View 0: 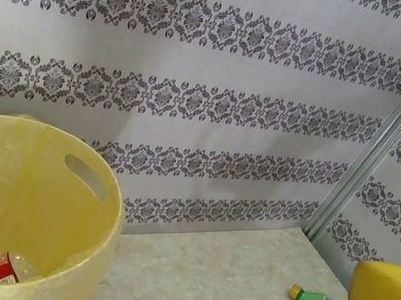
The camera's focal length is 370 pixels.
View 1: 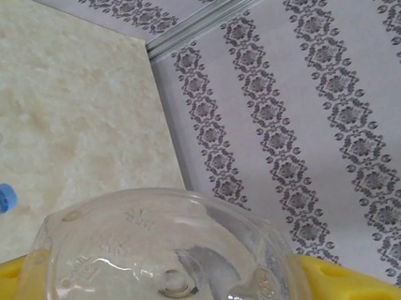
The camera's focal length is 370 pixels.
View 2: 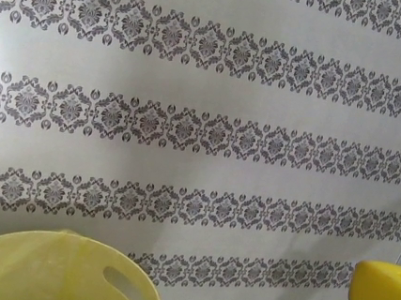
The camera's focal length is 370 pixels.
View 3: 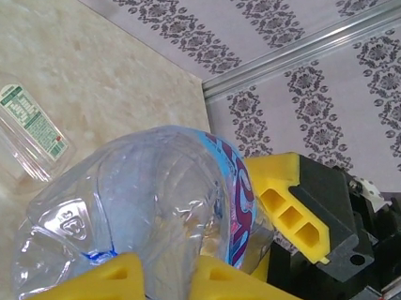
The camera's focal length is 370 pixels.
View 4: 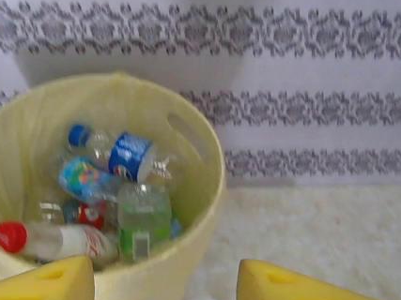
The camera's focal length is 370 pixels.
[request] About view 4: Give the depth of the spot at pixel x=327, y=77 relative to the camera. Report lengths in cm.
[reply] Its depth is about 57 centimeters.
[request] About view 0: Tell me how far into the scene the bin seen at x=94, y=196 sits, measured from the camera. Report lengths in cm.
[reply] The bin seen at x=94, y=196 sits about 50 centimeters away.
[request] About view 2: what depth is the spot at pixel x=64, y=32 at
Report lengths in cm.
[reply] I'd estimate 47 centimeters.
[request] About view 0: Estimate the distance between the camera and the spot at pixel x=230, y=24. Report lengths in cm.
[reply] Looks like 58 centimeters.
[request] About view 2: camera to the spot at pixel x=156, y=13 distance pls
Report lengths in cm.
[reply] That's 51 centimeters.
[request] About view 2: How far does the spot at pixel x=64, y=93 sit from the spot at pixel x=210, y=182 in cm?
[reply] Straight line: 29 centimeters.
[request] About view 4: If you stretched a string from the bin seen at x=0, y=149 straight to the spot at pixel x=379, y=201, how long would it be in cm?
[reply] 70 centimeters or so.
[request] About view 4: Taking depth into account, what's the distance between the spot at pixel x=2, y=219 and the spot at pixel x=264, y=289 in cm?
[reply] Approximately 41 centimeters.
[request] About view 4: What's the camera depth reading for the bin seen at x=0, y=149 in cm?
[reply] About 40 centimeters from the camera.
